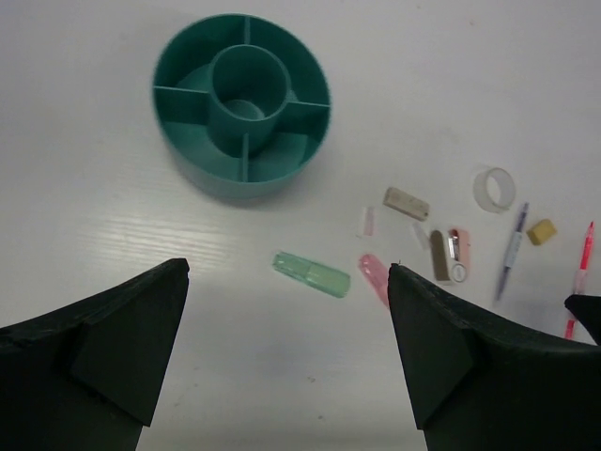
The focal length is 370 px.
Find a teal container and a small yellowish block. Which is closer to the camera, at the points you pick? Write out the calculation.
Teal container: at (240, 93), depth ≈ 33.6 cm
Small yellowish block: at (543, 230), depth ≈ 47.0 cm
Depths: 33.6 < 47.0
Closer to the camera: teal container
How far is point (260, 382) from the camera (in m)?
0.37
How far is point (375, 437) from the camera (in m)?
0.40
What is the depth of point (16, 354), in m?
0.06
